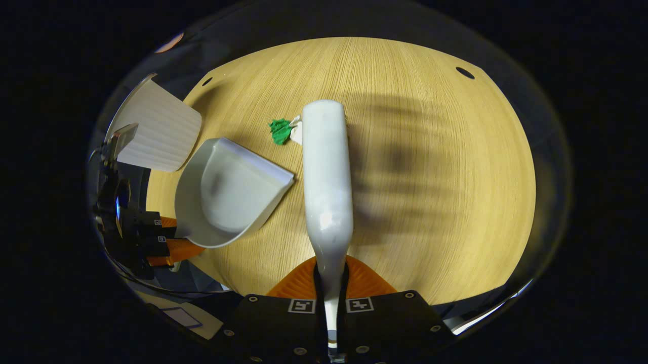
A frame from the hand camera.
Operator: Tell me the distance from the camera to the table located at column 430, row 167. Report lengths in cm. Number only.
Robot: 15.9
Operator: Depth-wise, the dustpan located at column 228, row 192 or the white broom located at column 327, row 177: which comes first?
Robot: white broom
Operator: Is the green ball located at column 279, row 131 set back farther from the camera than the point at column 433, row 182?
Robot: yes
